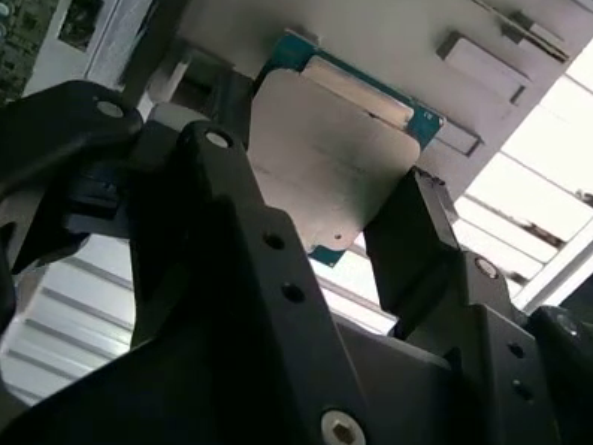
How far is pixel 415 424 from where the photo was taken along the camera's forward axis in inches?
3.12

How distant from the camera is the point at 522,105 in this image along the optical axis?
37.3 centimetres

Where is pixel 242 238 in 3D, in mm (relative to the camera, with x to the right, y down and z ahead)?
(-7, 2, 82)

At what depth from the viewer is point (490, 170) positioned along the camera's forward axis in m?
0.406

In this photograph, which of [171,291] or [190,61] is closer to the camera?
[171,291]

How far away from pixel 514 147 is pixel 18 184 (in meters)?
0.370

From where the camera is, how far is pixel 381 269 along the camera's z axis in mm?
142

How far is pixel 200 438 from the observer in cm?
6.6

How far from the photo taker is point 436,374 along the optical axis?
0.091 m

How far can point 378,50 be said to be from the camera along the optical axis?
35.3cm

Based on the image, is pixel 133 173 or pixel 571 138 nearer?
pixel 133 173

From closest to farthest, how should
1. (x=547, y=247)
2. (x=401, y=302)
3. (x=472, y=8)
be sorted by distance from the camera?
1. (x=401, y=302)
2. (x=472, y=8)
3. (x=547, y=247)

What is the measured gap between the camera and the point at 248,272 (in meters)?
0.077

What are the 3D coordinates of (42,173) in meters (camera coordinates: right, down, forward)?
(-0.037, -0.007, 0.084)

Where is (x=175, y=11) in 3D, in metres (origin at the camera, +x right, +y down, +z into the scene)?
(-0.069, -0.121, 0.329)

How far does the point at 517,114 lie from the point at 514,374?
32.3 cm

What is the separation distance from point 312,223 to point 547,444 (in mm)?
84

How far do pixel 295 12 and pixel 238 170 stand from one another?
0.873ft

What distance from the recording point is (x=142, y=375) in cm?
6.9

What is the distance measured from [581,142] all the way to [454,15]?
0.432 ft

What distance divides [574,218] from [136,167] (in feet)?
1.314

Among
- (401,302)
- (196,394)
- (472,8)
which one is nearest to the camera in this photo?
(196,394)

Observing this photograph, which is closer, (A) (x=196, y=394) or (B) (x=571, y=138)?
(A) (x=196, y=394)
